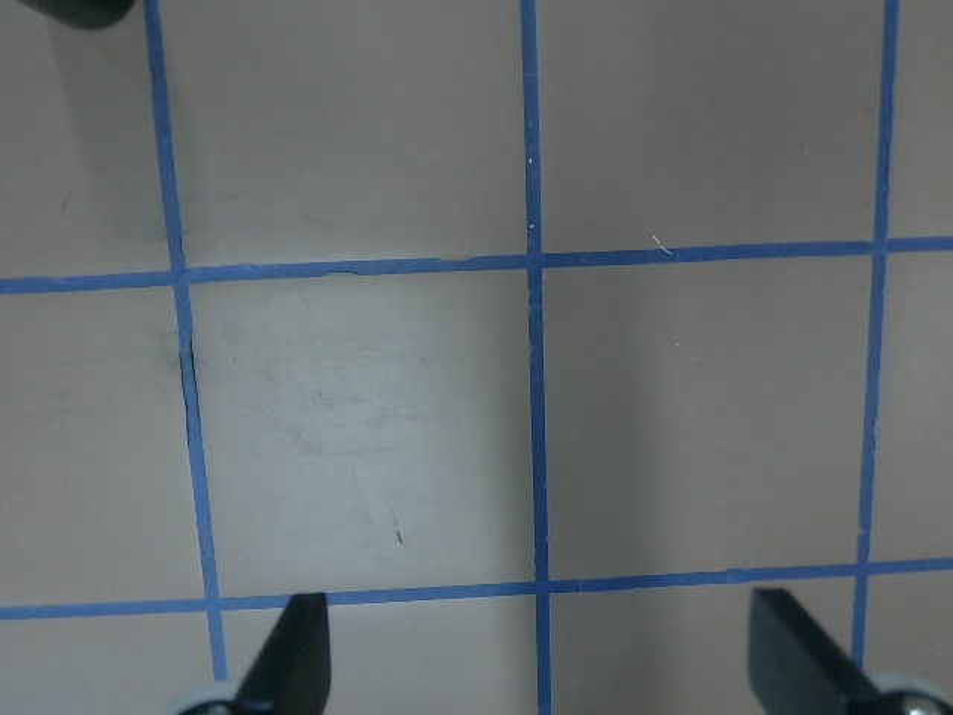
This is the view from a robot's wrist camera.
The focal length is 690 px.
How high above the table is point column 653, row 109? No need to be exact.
It's 0 cm up.
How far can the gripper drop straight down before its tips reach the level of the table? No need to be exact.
The drop is 33 cm.
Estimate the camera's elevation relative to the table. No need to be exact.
The camera is at 48 cm.
